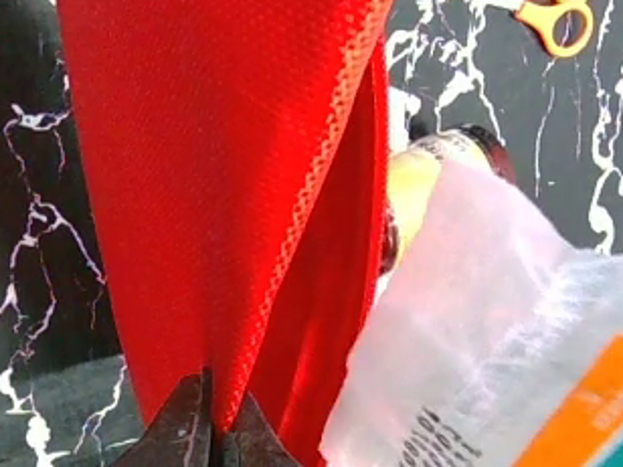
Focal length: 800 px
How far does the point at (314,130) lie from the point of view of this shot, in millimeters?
94 millimeters

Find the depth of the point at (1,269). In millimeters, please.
243 millimeters

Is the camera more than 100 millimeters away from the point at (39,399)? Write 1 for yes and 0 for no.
1

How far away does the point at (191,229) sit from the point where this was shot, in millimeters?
126 millimeters

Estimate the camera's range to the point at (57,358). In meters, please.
0.266 meters

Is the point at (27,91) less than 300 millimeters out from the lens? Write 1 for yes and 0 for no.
1

